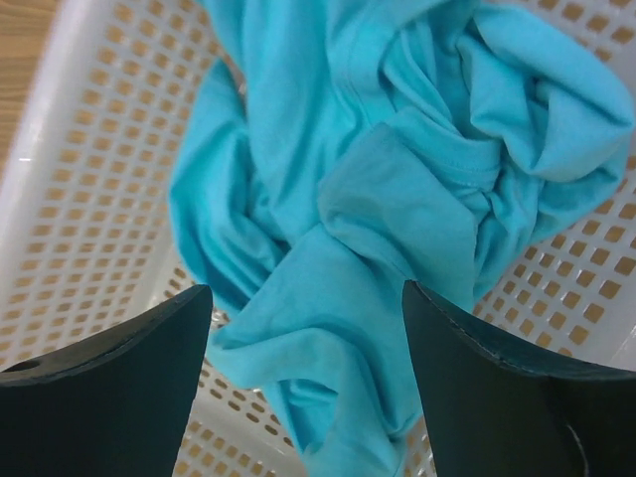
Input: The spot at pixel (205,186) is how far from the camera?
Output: ~23.5 cm
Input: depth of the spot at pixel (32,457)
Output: ~6.1 cm
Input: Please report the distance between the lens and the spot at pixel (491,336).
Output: ~9.1 cm
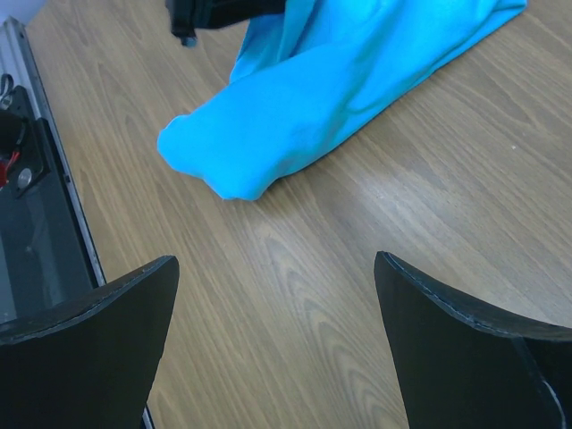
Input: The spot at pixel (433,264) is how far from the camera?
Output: ~25.1 cm
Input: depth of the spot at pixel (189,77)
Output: ~40.2 cm
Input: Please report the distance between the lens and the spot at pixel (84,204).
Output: ~43.2 cm
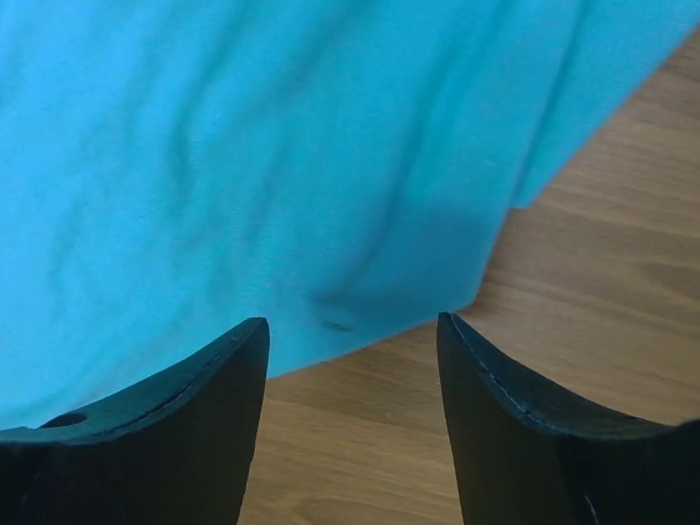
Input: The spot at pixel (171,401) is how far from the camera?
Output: ~8.5 cm
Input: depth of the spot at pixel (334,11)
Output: ~13.7 cm
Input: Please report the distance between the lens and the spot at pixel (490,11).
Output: ~13.1 cm
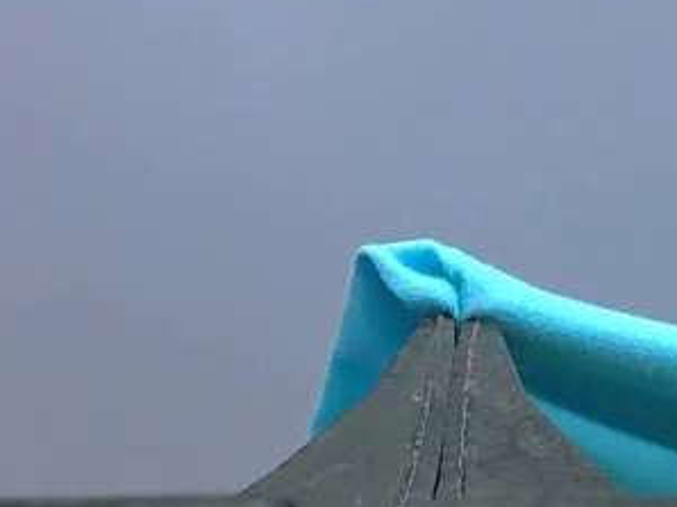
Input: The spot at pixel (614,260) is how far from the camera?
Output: ~64.5 cm
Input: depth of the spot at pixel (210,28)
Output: ~63.3 cm
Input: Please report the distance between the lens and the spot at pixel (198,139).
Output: ~65.7 cm
